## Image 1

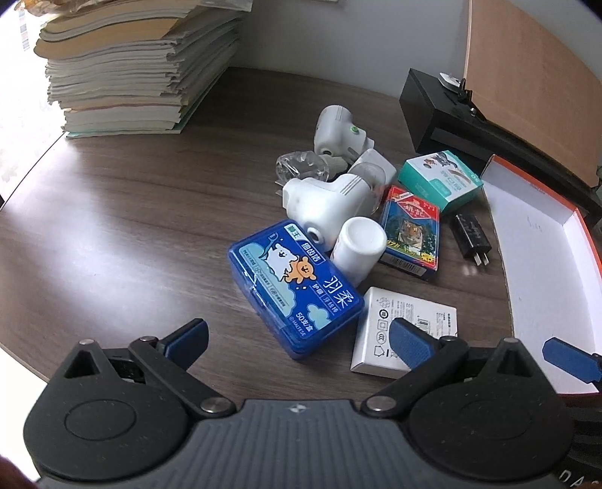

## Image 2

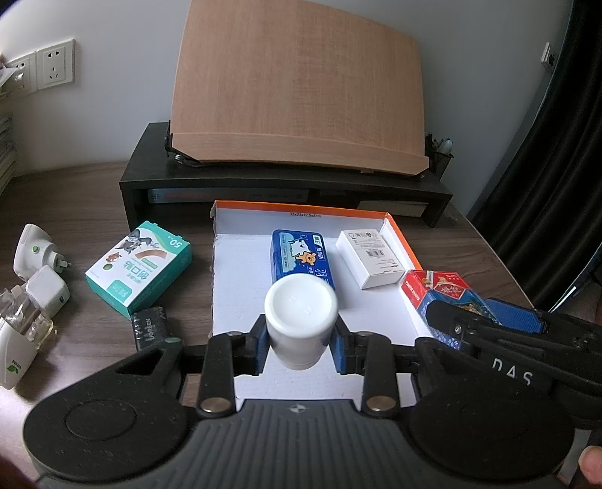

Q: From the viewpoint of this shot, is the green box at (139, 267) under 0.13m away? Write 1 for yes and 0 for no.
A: 0
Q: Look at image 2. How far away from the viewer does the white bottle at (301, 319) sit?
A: 0.111m.
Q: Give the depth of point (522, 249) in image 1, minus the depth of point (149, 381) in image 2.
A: 0.222m.
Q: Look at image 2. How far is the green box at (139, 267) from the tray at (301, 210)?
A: 0.197m.
